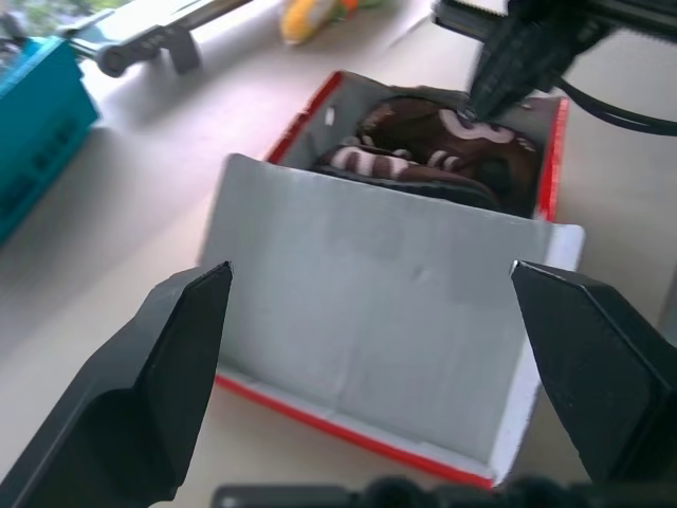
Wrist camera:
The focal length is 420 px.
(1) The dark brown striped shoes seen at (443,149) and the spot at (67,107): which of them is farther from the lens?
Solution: the spot at (67,107)
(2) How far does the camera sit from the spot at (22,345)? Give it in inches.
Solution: 11.3 inches
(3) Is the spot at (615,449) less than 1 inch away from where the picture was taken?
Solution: no
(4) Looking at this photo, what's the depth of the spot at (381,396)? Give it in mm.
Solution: 227 millimeters
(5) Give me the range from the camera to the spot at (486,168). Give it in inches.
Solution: 11.6 inches
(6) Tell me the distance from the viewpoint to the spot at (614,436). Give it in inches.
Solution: 2.6 inches
